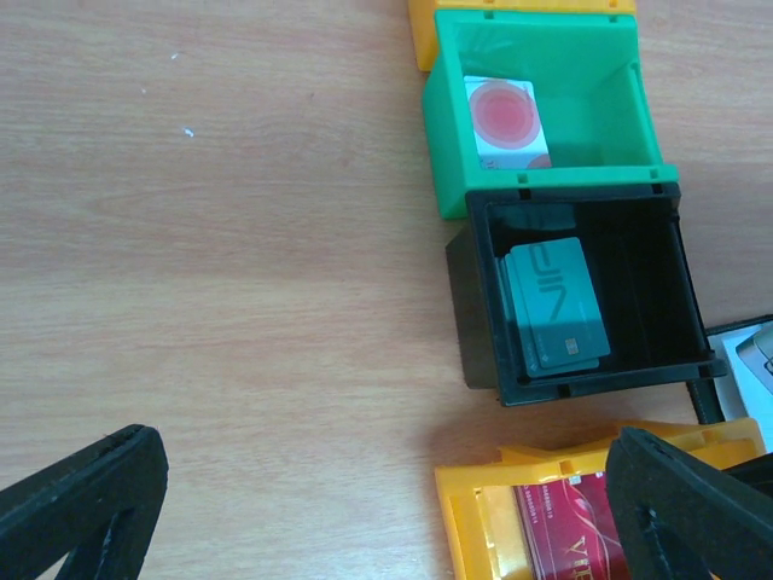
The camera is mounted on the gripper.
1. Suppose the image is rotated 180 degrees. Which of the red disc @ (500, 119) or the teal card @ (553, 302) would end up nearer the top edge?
the teal card
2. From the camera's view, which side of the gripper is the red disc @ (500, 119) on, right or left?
right
